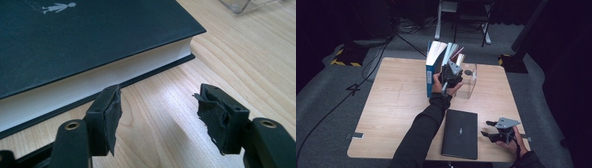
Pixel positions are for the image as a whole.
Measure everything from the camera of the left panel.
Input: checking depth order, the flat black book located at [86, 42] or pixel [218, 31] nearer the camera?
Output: the flat black book located at [86, 42]
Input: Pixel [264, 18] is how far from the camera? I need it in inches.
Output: ~8.3 inches
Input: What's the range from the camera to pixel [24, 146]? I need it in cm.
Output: ~10.7 centimetres
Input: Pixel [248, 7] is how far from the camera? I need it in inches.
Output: ~8.7 inches
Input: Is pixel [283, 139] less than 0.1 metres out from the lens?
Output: yes
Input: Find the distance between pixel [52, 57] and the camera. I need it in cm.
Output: ~10.2 centimetres
